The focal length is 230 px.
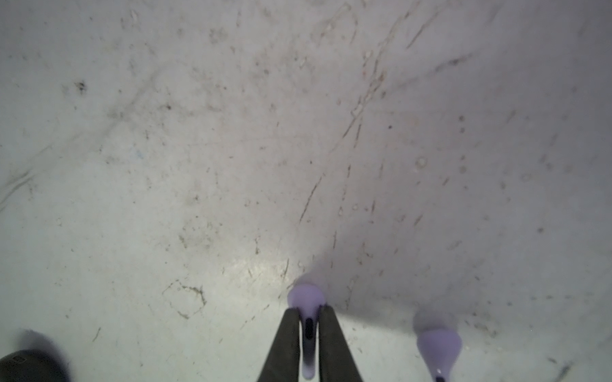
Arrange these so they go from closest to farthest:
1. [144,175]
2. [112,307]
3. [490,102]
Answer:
1. [490,102]
2. [144,175]
3. [112,307]

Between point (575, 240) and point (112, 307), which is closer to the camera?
point (575, 240)

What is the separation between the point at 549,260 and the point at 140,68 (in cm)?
17.9

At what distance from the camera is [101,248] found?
4.94 inches

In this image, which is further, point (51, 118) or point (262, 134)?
point (51, 118)

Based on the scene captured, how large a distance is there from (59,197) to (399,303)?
180 millimetres

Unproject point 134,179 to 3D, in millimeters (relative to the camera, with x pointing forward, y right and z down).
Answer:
(112, -84, -5)

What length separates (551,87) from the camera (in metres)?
0.073

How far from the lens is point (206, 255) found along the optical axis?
113mm

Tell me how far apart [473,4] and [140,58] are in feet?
0.425

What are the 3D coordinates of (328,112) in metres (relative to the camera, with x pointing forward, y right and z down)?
(0.088, 0.009, -0.028)

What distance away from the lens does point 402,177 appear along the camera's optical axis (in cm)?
8.8

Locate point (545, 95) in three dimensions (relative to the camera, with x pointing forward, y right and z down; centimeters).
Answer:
(7.4, 7.8, -2.9)

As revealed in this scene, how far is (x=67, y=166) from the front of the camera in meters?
0.119

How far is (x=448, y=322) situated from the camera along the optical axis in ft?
0.313

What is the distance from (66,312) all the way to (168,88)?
0.148 m

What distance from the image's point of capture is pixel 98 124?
0.362 ft

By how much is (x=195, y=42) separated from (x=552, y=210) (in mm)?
147

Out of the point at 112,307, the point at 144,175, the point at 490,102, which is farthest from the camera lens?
the point at 112,307

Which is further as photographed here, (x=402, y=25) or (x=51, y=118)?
(x=51, y=118)

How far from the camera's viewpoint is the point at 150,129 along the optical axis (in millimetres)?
105

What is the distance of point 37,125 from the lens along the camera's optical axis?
118mm

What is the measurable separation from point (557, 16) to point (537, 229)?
0.065m
